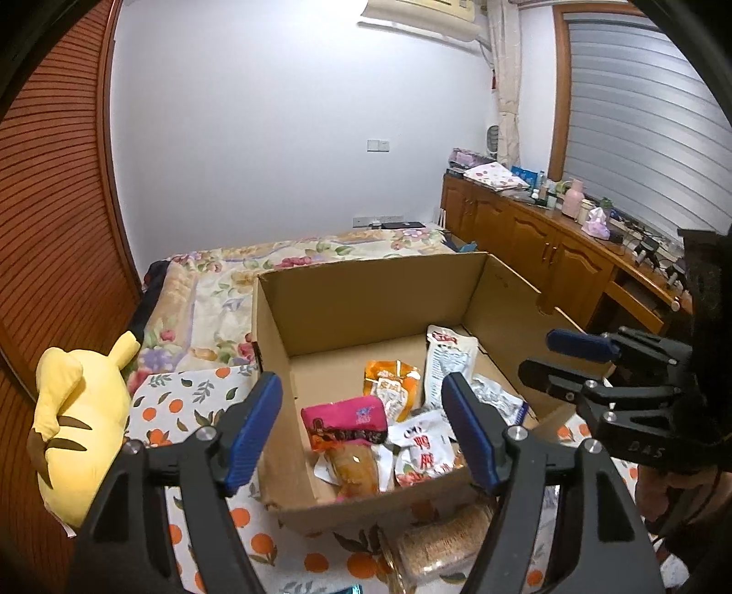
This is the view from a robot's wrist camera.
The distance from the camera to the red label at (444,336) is 0.385 m.
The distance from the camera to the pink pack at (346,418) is 0.229 m.
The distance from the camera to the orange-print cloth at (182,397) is 0.284 m.
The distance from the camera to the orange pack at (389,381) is 0.311 m.
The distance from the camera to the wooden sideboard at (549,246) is 1.279 m.
